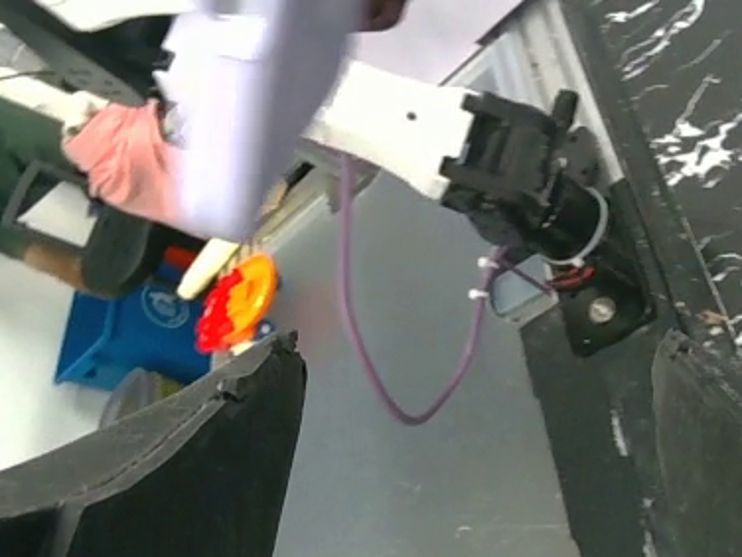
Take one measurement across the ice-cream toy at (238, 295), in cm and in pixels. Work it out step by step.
Actual size: about 10.5 cm
Opposite edges: (230, 348), (245, 259)
Size in the image = sqrt((245 - 230)^2 + (348 - 259)^2) = 90 px
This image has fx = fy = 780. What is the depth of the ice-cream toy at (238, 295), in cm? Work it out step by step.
Distance = focal length * actual size / size in the image = 780 * 10.5 / 90 = 91.0 cm
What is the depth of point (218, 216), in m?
0.11
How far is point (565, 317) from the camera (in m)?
0.58
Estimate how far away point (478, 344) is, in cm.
63.8
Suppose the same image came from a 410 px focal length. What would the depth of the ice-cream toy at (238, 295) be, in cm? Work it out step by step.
Distance = focal length * actual size / size in the image = 410 * 10.5 / 90 = 47.8 cm
